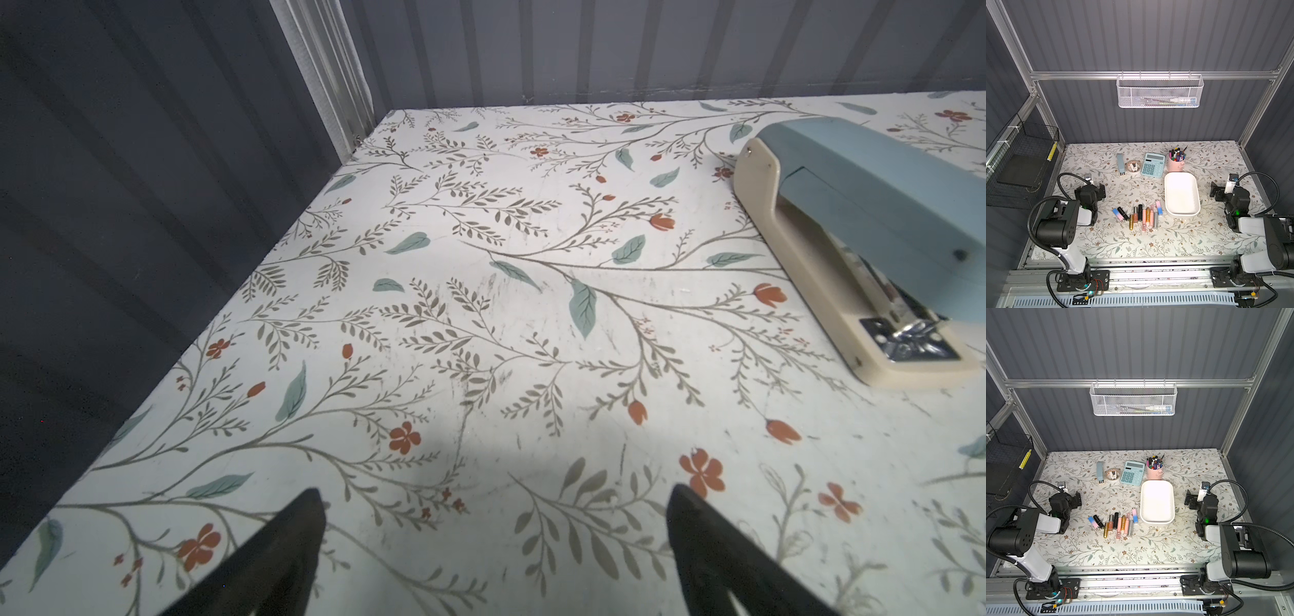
Distance from the end of the fingers to the stapler seen at (852, 224), please. Answer in centimeters. Roughly is fine. Use a full sentence. The distance separating the stapler seen at (852, 224) from the fingertips is 19 centimetres.
